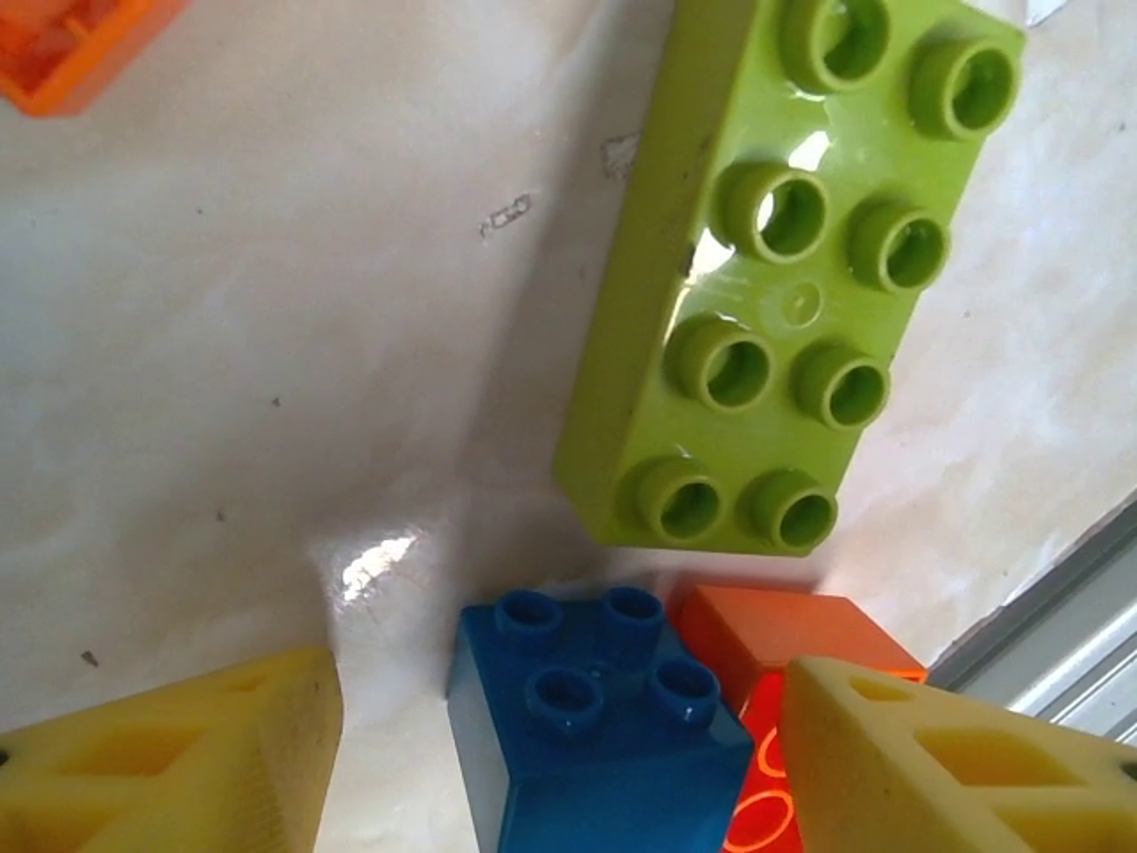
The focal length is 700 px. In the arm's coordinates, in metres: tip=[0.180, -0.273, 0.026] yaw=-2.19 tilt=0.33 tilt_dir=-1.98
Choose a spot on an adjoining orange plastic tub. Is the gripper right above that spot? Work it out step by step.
Adjoining orange plastic tub: pixel (64, 48)
Where the gripper would land: (562, 687)
Gap right in the image ~ -0.042 m
Gap up in the image ~ 0.074 m
Image right, in the arm's axes = (cos(yaw), sin(yaw)) = (cos(-2.19), sin(-2.19)) = (-0.580, -0.814)
Image up, in the arm's axes = (-sin(yaw), cos(yaw)) = (0.814, -0.580)
Move = gap right * image right + gap up * image up = -0.042 * (-0.580, -0.814) + 0.074 * (0.814, -0.580) = (0.085, -0.009) m
Goal = tip + move = (0.180, -0.273) + (0.085, -0.009) = (0.265, -0.282) m
Length of the move = sqrt(0.085**2 + (-0.009)**2) = 0.085 m
Lined up (within 0.02 m)? 0.085 >= 0.02, so no
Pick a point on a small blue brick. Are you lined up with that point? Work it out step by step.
Small blue brick: pixel (601, 745)
Where the gripper would land: (562, 687)
Gap right in the image ~ 0.000 m
Gap up in the image ~ 0.004 m
Image right, in the arm's axes = (cos(yaw), sin(yaw)) = (cos(-2.19), sin(-2.19)) = (-0.580, -0.814)
Image up, in the arm's axes = (-sin(yaw), cos(yaw)) = (0.814, -0.580)
Move = gap right * image right + gap up * image up = 0.000 * (-0.580, -0.814) + 0.004 * (0.814, -0.580) = (0.003, -0.002) m
Goal = tip + move = (0.180, -0.273) + (0.003, -0.002) = (0.183, -0.275) m
Length of the move = sqrt(0.003**2 + (-0.002)**2) = 0.004 m
Lined up (within 0.02 m)? 0.004 < 0.02, so yes
